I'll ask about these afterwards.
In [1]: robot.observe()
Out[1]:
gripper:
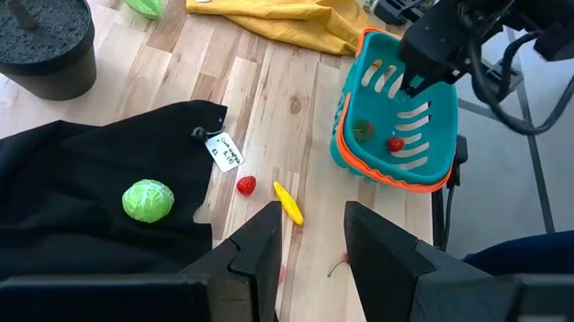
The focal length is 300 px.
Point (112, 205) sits 33.6 cm from the camera.
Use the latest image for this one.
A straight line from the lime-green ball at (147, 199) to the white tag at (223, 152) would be 12.1 cm long.
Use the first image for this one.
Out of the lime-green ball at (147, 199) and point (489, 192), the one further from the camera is point (489, 192).
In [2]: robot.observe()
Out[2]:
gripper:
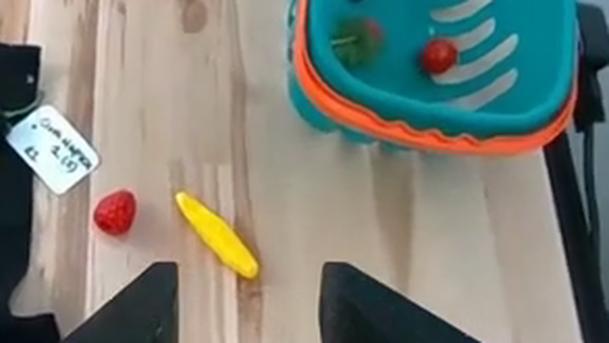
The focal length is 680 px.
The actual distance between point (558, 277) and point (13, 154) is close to 36.1 cm.
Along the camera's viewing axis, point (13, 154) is 37.9 cm out.
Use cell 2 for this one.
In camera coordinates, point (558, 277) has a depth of 47.6 cm.
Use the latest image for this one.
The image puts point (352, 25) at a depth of 46.5 cm.
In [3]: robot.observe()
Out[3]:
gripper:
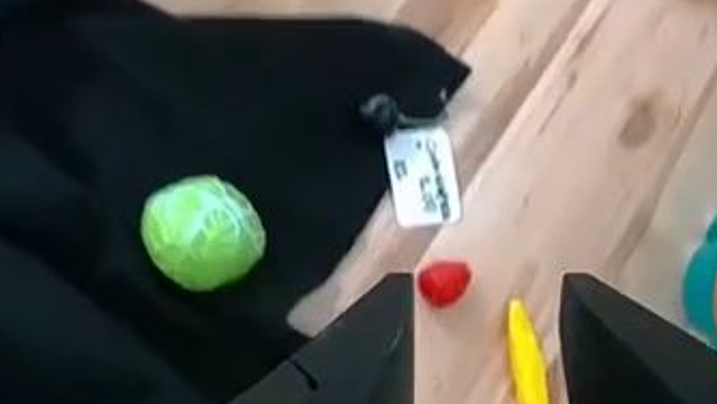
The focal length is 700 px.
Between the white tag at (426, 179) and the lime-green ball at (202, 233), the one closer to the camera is the lime-green ball.
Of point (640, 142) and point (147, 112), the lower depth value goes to point (147, 112).
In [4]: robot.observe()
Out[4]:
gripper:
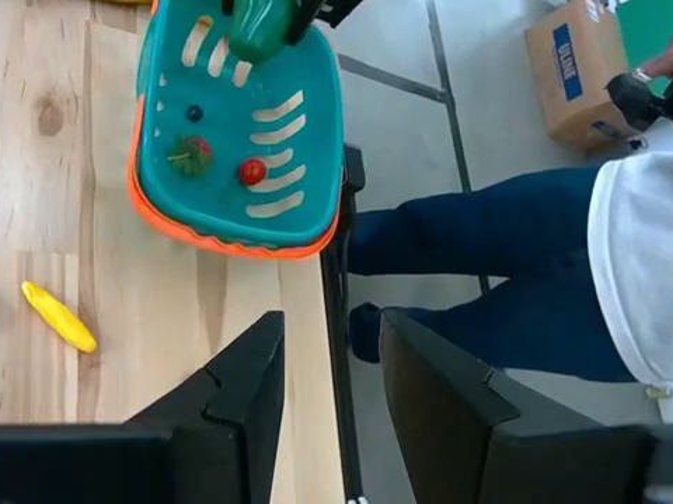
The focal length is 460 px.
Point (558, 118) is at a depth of 288.1 cm.
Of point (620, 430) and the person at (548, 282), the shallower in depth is point (620, 430).
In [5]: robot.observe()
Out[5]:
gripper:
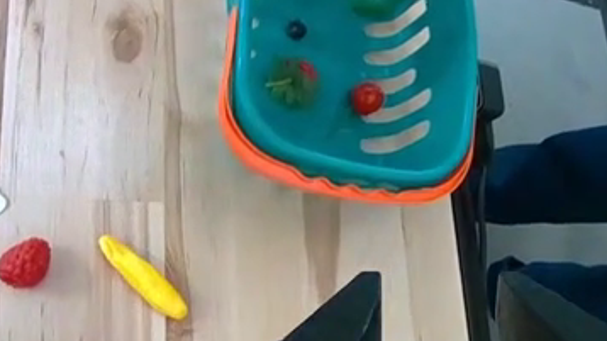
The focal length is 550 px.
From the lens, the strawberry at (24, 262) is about 31.9 cm away.
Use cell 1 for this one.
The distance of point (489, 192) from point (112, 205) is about 189.9 cm.
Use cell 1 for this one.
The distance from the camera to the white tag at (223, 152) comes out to 40.9 cm.
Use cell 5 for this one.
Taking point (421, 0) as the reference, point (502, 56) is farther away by 131.9 cm.
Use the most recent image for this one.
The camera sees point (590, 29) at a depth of 199.1 cm.
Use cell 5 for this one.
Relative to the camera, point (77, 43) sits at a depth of 38.3 cm.
